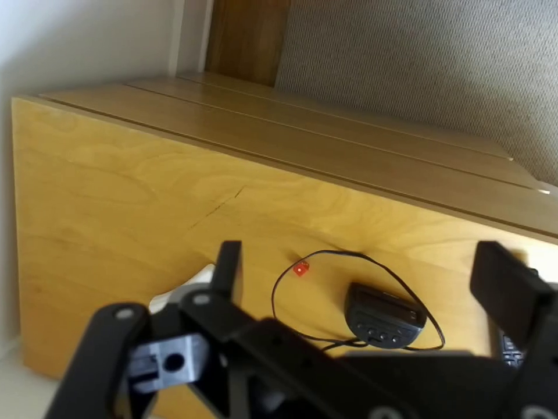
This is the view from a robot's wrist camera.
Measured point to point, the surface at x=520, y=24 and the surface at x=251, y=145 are 860 millimetres apart.
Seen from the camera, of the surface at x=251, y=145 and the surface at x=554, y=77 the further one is the surface at x=554, y=77.
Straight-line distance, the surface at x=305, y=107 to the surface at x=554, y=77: 635 millimetres.
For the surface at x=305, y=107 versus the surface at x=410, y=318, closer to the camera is the surface at x=410, y=318.
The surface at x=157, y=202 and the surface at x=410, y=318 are 362 millimetres apart.
